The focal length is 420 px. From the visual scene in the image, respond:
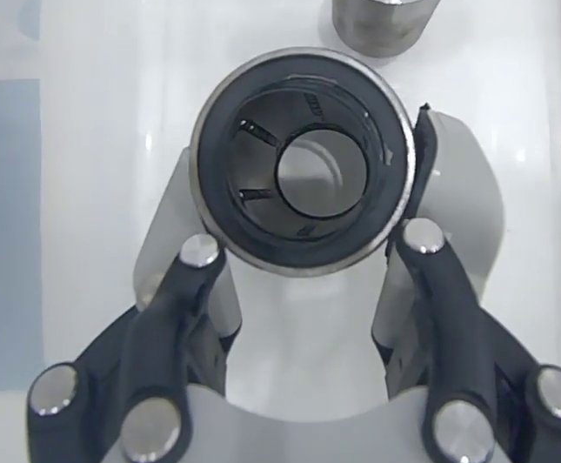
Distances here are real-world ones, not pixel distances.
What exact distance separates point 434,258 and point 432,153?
0.028 meters

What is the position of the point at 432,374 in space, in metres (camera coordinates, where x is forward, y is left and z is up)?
(0.069, -0.024, -0.023)

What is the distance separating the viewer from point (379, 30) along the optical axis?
0.407 ft

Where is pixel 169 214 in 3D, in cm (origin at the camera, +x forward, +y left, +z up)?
(10.4, 2.7, 0.4)

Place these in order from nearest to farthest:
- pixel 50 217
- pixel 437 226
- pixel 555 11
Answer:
pixel 437 226 < pixel 555 11 < pixel 50 217

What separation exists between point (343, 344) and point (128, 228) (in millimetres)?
95

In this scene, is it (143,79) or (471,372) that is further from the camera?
(143,79)

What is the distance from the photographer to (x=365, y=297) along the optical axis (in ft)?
0.542

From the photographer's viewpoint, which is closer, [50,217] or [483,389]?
[483,389]

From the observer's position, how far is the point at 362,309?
0.545ft

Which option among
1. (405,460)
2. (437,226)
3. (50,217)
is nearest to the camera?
(405,460)

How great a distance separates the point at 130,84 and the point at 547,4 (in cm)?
17.1

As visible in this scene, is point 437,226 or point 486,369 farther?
point 437,226

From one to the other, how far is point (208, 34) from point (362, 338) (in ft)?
0.442

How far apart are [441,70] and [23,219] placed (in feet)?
0.542

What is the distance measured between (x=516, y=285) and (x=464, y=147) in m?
0.084

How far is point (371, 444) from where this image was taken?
0.205ft

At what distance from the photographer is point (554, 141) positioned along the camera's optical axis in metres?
0.146

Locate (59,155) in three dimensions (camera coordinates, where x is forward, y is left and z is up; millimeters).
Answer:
(172, 90, 31)

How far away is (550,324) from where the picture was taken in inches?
6.13

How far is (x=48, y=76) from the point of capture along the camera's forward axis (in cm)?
15.9

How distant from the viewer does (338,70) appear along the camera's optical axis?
0.320ft

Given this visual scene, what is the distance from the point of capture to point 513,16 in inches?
5.58
